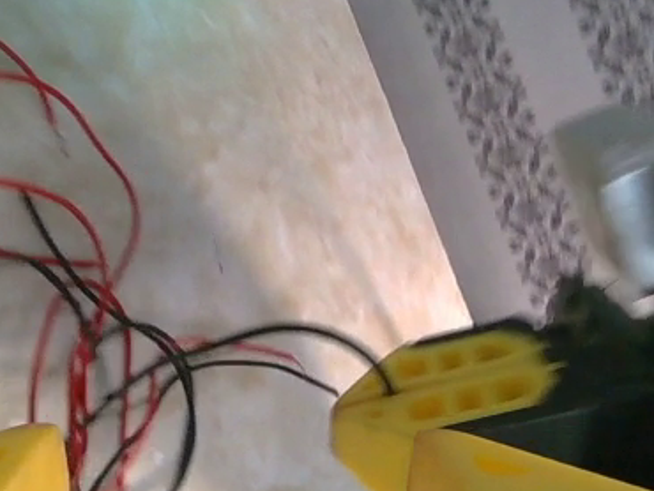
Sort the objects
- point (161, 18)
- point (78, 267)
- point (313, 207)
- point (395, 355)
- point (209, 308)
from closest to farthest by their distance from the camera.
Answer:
point (395, 355)
point (78, 267)
point (209, 308)
point (161, 18)
point (313, 207)

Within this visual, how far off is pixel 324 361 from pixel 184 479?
15.4 cm

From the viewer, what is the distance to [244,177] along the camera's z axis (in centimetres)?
46.9

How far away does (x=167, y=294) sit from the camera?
38.1cm

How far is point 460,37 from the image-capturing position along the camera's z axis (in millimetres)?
712

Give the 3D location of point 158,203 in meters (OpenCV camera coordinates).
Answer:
(-0.098, -0.024, 0.393)

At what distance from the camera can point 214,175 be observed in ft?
1.45

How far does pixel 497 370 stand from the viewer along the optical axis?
208mm

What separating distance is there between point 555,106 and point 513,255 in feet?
0.51

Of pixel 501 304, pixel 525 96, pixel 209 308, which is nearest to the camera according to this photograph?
pixel 209 308

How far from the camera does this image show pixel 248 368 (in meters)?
0.42

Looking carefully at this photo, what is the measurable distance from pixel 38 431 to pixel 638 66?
2.200 feet

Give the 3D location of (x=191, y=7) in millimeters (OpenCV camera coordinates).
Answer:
(-93, -165, 467)

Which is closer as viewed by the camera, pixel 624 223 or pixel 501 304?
pixel 624 223

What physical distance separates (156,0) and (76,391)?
0.847ft

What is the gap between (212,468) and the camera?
1.240 feet

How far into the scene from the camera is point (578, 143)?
18.7 centimetres

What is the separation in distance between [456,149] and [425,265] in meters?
0.15

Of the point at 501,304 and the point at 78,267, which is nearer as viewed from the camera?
the point at 78,267

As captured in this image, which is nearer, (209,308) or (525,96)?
(209,308)

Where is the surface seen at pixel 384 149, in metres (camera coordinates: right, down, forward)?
(0.052, -0.090, 0.654)

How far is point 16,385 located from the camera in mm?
293
